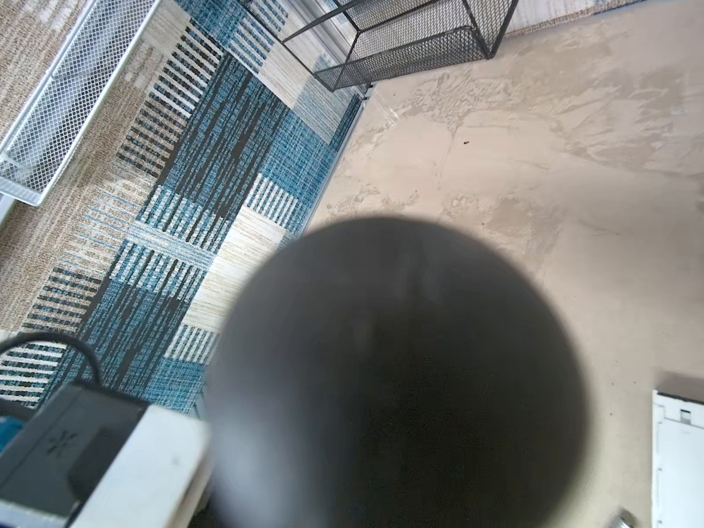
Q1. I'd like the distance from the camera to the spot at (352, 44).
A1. roughly 55 cm

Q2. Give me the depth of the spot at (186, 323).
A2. roughly 61 cm

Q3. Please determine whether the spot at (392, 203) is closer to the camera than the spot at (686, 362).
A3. nope

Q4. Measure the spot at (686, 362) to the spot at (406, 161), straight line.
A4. roughly 37 cm

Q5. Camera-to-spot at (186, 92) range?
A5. roughly 51 cm

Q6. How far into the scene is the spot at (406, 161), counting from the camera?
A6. roughly 47 cm

